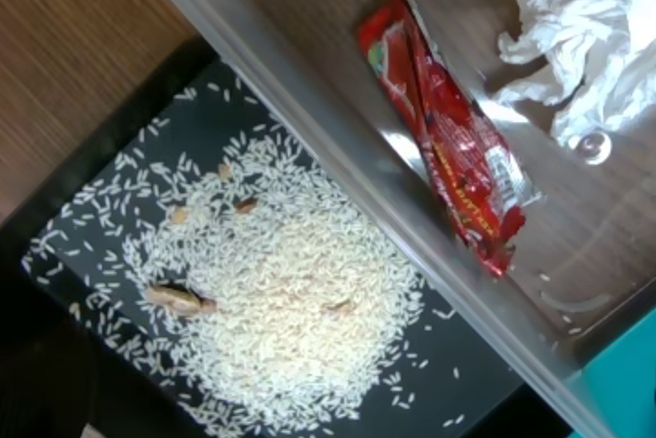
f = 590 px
Is the red snack wrapper lost if only the left half of the frame is kept?
yes

If someone accidentally deleted half the image and the white tissue survived, which half went, right or left?
left

Is the white tissue closer to the image's right edge than to its left edge?
yes

